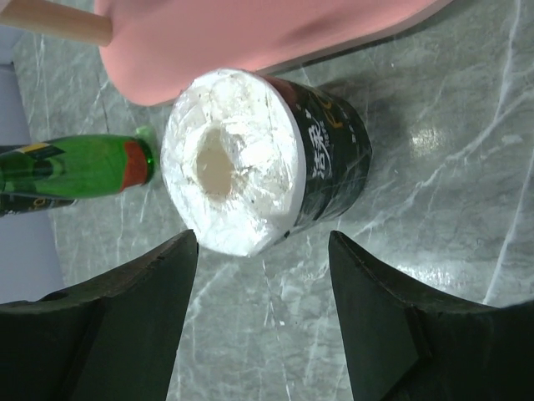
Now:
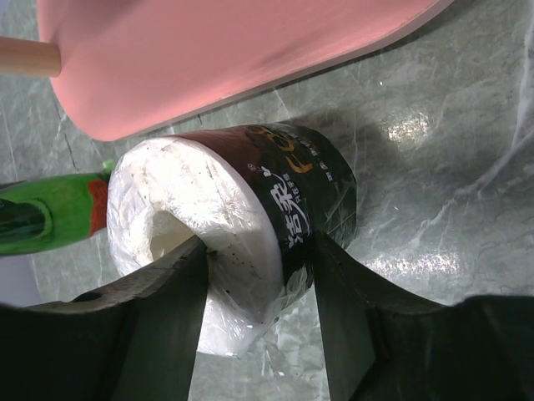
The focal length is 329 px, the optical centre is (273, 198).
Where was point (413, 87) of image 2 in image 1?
[418, 69]
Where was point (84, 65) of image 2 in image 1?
[134, 37]
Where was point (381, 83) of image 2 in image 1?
[393, 64]
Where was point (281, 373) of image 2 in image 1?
[282, 323]
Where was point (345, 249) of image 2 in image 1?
[350, 207]
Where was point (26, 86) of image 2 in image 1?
[70, 57]
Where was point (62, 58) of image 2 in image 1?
[114, 30]
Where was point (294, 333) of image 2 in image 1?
[298, 285]
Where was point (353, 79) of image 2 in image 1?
[369, 61]
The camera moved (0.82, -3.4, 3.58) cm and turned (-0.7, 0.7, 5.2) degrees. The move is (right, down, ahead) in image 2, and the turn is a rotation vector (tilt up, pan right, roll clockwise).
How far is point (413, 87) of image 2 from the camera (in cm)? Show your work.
In image 1: (418, 69)
Lens distortion: small
Without the rotation = (418, 69) rotated by (0.7, -0.7, -5.2) degrees = (402, 53)
Parallax in y = 53 − 87 = -34 px
Pixels from centre = 53 − 198 = -145 px
Depth = (focal length × move down − pixels from centre × move ahead) ÷ parallax = (329 × (-3.4) − (-145) × 3.58) ÷ (-34) = (-1118.6 − (-519.1)) ÷ (-34) = -599.5 ÷ (-34) = 17.6 cm
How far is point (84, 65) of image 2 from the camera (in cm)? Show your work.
In image 1: (134, 37)
Lens distortion: small
Without the rotation = (134, 37) rotated by (0.7, -0.7, -5.2) degrees = (114, 45)
Parallax in x = 114 − 84 = 30 px
Pixels from centre = 114 − 273 = -159 px
Depth = (focal length × move right − pixels from centre × move ahead) ÷ parallax = (329 × 0.82 − (-159) × 3.58) ÷ 30 = (269.78 − (-569.22)) ÷ 30 = 839 ÷ 30 = 28.0 cm
